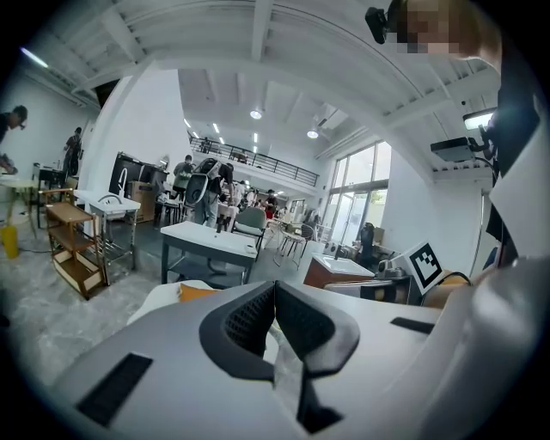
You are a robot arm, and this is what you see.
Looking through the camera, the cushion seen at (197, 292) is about 0.6 m away.
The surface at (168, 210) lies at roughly 2.5 m from the camera.
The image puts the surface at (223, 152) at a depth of 6.2 m.
